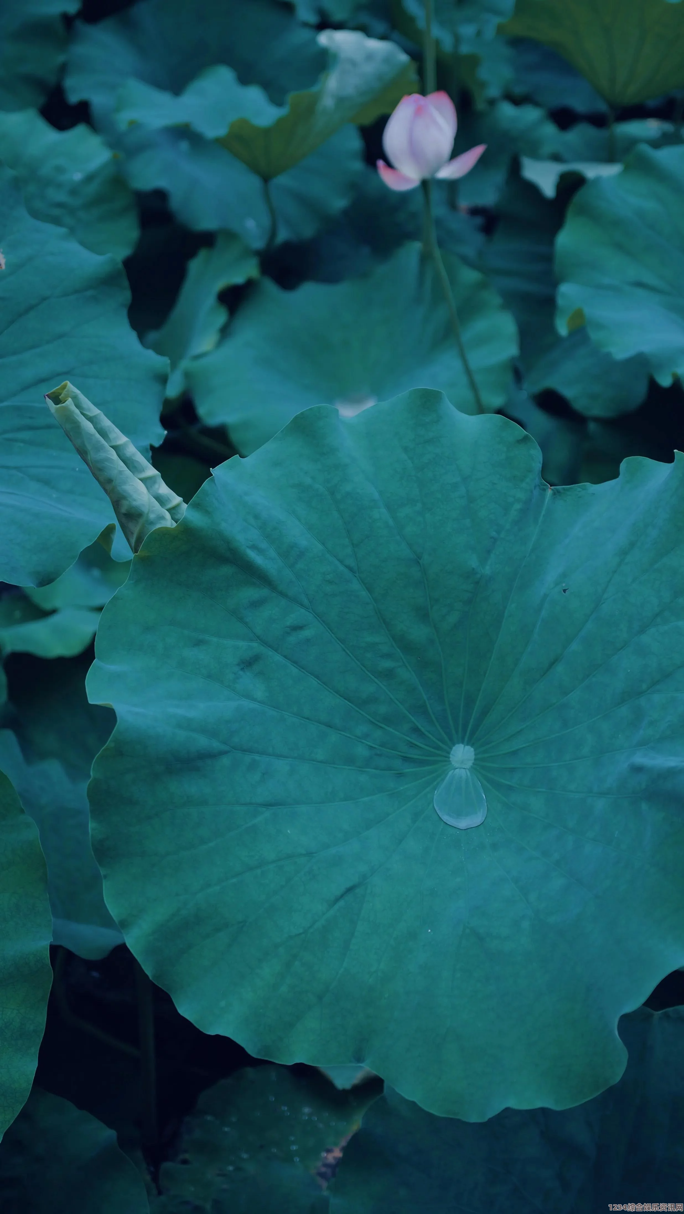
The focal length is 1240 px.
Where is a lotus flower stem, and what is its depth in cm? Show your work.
Position in the image: (447, 290)
Edges: (422, 183), (478, 412)
Apparent size = √((478 - 422)² + (412 - 183)²) = 236 px
Physical size ≈ 24.2 cm
Depth = focal length × physical size / apparent size = 1240 × 24.2 / 236 = 127.2 cm
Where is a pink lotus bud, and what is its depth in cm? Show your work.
Position in the image: (423, 142)
Edges: (401, 188), (445, 93)
Apparent size = √((445 - 401)² + (188 - 93)²) = 105 px
Physical size ≈ 9.7 cm
Depth = focal length × physical size / apparent size = 1240 × 9.7 / 105 = 114.6 cm
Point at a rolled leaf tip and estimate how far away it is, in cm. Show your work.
Position in the image: (116, 466)
Edges: (56, 388), (162, 526)
Apparent size = √((162 - 56)² + (526 - 388)²) = 174 px
Physical size ≈ 12.4 cm
Depth = focal length × physical size / apparent size = 1240 × 12.4 / 174 = 88.4 cm
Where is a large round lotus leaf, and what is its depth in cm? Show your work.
Position in the image: (354, 347)
Edges: (189, 381), (510, 316)
Apparent size = √((510 - 189)² + (381 - 316)²) = 328 px
Physical size ≈ 36.0 cm
Depth = focal length × physical size / apparent size = 1240 × 36.0 / 328 = 136.1 cm
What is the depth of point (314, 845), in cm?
82.8
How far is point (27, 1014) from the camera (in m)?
0.834
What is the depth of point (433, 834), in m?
0.837
